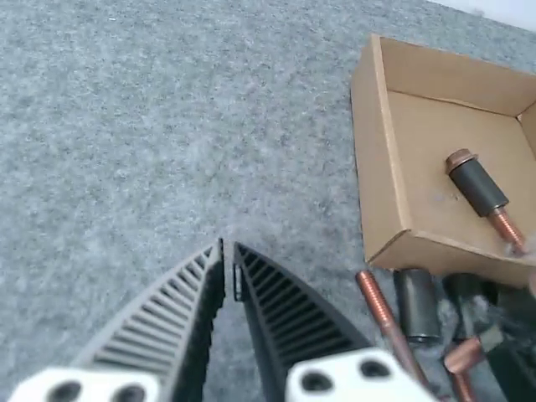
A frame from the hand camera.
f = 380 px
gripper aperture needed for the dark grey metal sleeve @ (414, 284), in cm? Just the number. 1.9
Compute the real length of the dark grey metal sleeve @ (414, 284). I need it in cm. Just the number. 3.7
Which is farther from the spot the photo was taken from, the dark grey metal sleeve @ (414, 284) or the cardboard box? cardboard box
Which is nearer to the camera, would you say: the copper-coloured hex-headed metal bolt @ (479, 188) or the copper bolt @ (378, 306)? copper bolt
